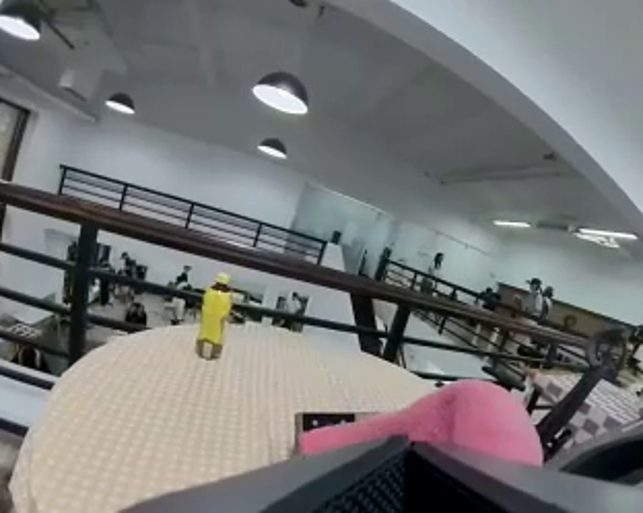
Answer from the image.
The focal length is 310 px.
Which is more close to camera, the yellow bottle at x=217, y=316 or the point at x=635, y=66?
The yellow bottle at x=217, y=316

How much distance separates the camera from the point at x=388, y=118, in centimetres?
About 555.2 cm

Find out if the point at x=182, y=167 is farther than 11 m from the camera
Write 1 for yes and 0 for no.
0

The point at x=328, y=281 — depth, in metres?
About 1.355 m

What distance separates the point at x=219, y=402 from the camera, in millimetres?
About 607 mm

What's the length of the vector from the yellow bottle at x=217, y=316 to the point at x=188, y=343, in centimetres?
About 16.6 cm

